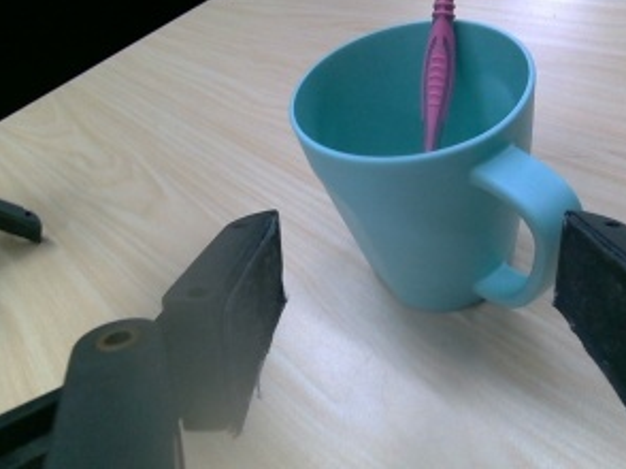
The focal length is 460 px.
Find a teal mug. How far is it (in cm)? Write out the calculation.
Position in the image: (433, 207)
Opposite edges: (334, 205), (529, 142)
Size in pixels = √((529 - 334)² + (205 - 142)²) = 205 px
Real size ≈ 7.2 cm
Depth = focal length · real size / size in pixels = 460 · 7.2 / 205 = 16.2 cm
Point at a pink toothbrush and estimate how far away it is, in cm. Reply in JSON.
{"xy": [439, 73], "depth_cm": 18.4}
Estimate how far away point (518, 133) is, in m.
0.144
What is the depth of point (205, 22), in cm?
52.4
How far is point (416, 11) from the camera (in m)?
0.427
